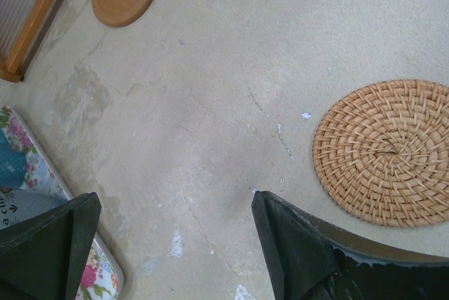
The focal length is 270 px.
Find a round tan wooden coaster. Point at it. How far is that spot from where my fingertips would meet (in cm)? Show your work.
Where the fingertips would meet: at (176, 198), depth: about 14.8 cm
Round tan wooden coaster: at (382, 146), depth: about 17.8 cm
Forward = object depth - fingertip depth = 17.8 - 14.8 = 3.0 cm
Right of the fingertips: about 13.6 cm
Down from the fingertips: about -2.9 cm
Total distance = sqrt(forward^2 + right^2 + down^2) = sqrt(3.0^2 + 13.6^2 + (-2.9)^2) = 14.2 cm
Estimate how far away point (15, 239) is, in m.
0.081
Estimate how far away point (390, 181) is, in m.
0.174
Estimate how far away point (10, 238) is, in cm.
8.2
